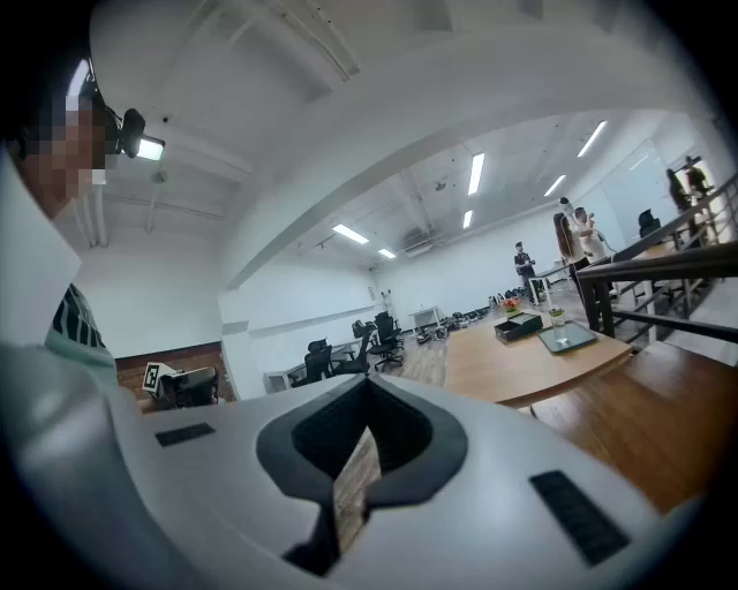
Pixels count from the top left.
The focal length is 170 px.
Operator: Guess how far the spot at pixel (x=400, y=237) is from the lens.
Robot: 5.94 metres
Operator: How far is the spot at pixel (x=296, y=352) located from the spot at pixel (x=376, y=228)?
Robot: 3.75 metres
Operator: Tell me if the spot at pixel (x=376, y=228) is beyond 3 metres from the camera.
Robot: Yes
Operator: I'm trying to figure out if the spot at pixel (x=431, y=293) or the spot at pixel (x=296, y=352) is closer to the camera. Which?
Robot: The spot at pixel (x=296, y=352)
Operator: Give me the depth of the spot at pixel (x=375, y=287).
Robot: 6.76 metres
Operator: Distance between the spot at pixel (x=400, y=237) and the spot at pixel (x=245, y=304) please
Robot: 5.15 metres
